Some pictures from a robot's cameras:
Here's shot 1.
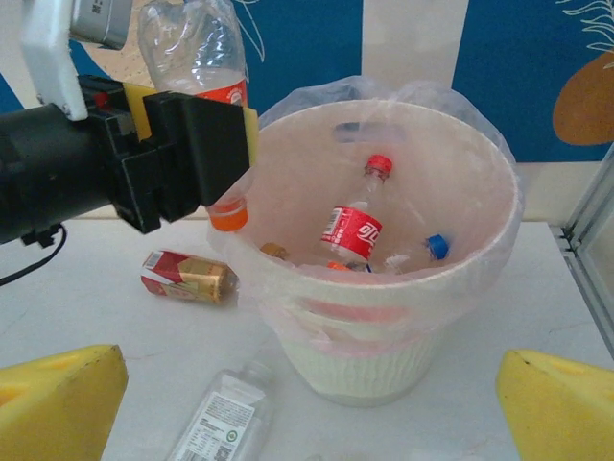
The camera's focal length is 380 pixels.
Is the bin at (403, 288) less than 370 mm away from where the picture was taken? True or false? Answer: True
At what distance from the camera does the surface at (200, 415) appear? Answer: 445 mm
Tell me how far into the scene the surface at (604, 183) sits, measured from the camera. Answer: 590 mm
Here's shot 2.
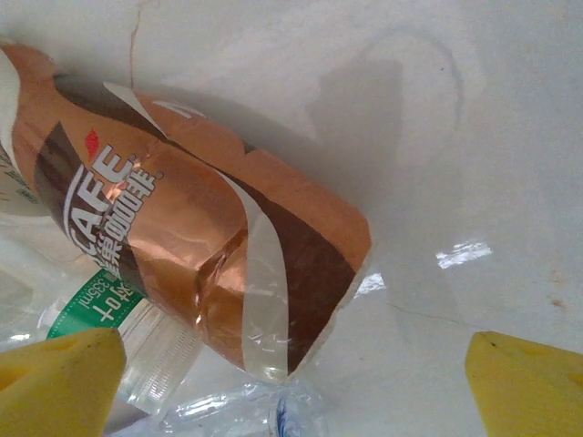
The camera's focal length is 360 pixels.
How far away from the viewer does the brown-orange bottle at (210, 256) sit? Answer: 84 mm
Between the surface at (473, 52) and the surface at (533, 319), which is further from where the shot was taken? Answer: The surface at (533, 319)
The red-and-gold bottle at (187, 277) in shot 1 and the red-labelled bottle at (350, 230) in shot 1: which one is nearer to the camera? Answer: The red-labelled bottle
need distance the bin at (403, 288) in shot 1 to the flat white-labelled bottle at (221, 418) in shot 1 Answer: 311 mm
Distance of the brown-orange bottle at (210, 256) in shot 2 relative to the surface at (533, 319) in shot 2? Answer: 129 mm
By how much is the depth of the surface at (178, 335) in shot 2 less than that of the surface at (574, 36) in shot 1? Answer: 330 mm
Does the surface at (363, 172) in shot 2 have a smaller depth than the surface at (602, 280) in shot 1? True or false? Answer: True
